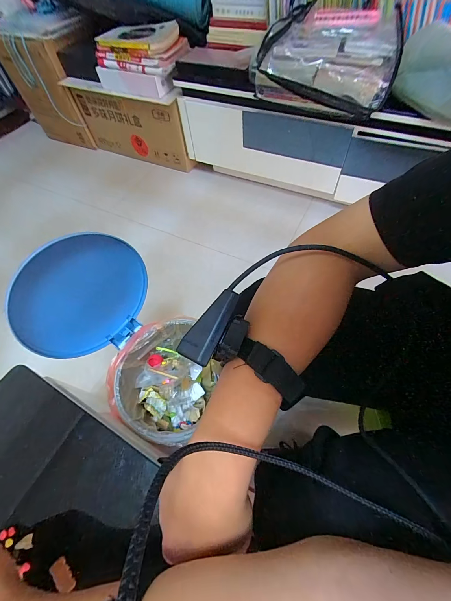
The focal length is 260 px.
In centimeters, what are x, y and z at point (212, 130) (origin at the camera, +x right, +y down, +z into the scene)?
(-5.1, -66.7, 100.8)

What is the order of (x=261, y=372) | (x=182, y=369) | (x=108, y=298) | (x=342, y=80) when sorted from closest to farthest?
(x=261, y=372)
(x=108, y=298)
(x=182, y=369)
(x=342, y=80)

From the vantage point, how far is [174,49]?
2.960 ft

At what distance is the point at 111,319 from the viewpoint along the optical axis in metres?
0.519

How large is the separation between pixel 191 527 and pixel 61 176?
154.4 centimetres

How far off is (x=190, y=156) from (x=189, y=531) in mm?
1255

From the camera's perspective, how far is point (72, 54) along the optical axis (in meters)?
0.993

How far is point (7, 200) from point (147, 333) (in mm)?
1257

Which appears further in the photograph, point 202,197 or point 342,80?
point 202,197

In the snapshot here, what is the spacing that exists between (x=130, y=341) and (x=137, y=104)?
101.5 centimetres

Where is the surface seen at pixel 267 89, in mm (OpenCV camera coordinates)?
(126, -639, 775)

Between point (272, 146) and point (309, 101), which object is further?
point (272, 146)

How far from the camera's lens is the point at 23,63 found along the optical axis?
115.9 cm

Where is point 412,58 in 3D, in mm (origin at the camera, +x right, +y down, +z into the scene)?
(490, -633, 664)

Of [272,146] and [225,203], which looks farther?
[225,203]

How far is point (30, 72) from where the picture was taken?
1.178 meters

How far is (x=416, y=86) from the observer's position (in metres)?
0.677

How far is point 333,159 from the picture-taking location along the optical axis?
0.894 metres

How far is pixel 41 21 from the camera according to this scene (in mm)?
1081

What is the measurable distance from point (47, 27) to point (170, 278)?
119.4 centimetres

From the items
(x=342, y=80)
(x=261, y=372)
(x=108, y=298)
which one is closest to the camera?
(x=261, y=372)

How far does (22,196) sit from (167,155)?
0.725m

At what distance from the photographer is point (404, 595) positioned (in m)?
0.130
